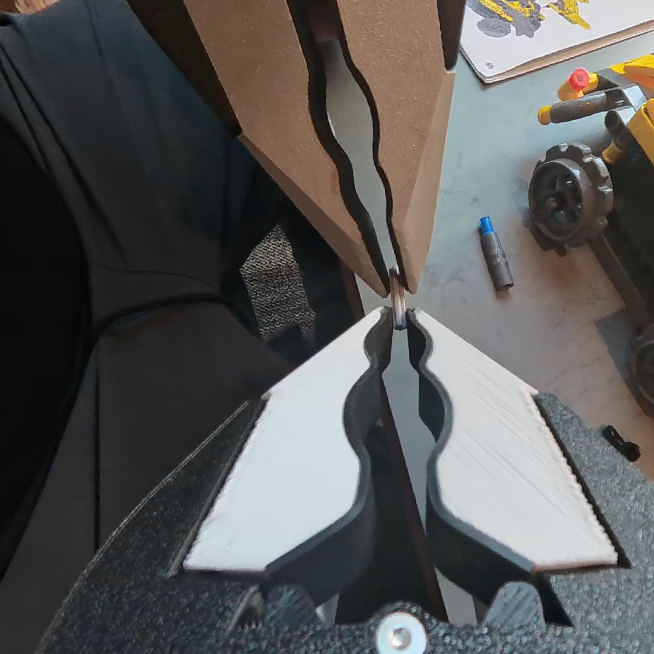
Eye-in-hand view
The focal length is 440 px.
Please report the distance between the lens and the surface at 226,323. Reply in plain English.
The depth of the surface at 226,323 is 305 mm.

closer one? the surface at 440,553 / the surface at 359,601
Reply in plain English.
Out of the surface at 440,553 and the surface at 359,601, closest to the camera is the surface at 440,553.

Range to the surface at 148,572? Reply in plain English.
In this image, the depth of the surface at 148,572 is roughly 65 mm.

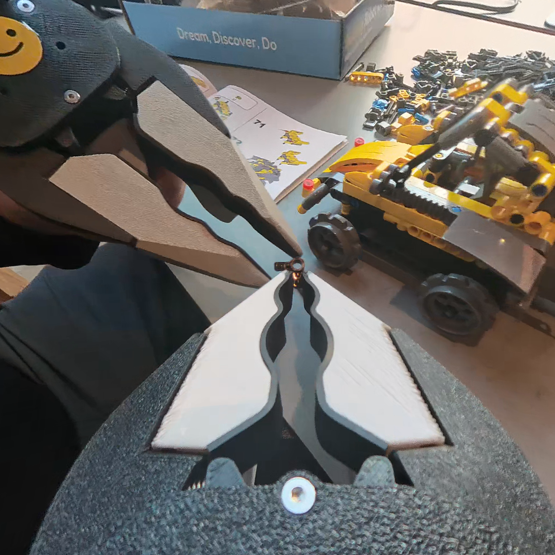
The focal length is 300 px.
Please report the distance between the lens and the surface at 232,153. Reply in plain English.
The depth of the surface at 232,153 is 150 mm.

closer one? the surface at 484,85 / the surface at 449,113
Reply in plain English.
Out of the surface at 484,85 and the surface at 449,113, closest to the camera is the surface at 449,113.

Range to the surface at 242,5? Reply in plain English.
In this image, the depth of the surface at 242,5 is roughly 404 mm.

